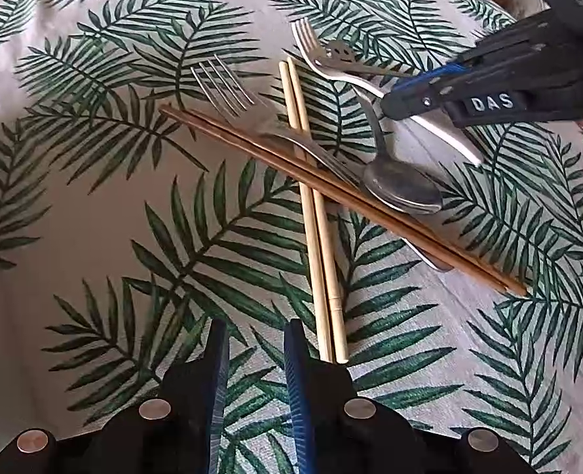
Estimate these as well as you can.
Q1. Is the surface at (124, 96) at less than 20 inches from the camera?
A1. Yes

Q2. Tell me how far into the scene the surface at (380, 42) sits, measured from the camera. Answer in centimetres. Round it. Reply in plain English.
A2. From where the picture was taken, the surface at (380, 42) is about 29 centimetres away.

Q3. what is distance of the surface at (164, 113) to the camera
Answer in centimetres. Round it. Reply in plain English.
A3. The depth of the surface at (164, 113) is 21 centimetres.

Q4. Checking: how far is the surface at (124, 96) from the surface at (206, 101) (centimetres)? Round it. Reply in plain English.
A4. A string stretched from the surface at (124, 96) to the surface at (206, 101) would measure 5 centimetres.

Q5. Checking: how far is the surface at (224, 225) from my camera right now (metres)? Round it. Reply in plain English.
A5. The range from the camera to the surface at (224, 225) is 0.19 metres.

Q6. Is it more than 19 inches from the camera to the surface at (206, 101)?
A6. No

